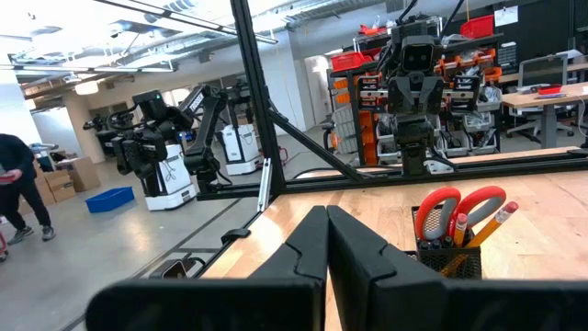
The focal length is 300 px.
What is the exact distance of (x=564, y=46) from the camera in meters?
3.300

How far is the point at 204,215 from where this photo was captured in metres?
3.303

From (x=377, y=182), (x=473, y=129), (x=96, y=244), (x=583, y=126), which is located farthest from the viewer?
(x=96, y=244)

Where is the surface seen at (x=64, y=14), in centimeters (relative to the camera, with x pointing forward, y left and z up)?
(409.2, 320.6, 212.4)

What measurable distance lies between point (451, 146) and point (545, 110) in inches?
28.19

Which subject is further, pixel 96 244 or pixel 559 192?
pixel 96 244

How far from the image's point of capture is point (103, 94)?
5395 millimetres

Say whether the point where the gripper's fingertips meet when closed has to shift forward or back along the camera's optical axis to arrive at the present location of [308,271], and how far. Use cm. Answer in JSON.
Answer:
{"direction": "back", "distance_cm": 4.9}

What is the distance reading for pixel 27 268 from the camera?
2.868 metres

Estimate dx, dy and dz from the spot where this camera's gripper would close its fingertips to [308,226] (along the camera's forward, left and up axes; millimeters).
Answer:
(-24, 7, 1)

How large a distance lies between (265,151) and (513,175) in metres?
0.574

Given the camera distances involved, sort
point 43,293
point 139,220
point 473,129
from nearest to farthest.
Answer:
point 473,129 < point 43,293 < point 139,220

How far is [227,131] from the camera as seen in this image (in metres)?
3.825

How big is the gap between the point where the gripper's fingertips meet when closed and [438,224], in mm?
204

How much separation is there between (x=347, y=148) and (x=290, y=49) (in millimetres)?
2975

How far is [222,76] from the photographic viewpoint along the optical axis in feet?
17.373

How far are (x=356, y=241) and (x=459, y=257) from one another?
24.3 centimetres

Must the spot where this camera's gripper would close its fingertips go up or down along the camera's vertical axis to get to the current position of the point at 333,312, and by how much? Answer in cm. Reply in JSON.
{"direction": "down", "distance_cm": 15.8}

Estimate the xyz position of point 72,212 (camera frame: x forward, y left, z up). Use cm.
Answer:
(450.9, 341.9, -70.7)

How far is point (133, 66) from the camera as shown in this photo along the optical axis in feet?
17.106

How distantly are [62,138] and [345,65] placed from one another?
205.30 inches

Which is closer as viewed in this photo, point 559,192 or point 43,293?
point 559,192

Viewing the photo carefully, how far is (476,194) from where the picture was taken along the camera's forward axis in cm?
24.1

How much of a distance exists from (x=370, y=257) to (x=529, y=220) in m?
0.533

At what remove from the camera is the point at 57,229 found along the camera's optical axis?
3.896 meters

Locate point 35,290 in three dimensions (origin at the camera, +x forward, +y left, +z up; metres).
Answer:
(2.406, 2.124, -1.009)

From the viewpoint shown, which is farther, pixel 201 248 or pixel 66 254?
pixel 66 254
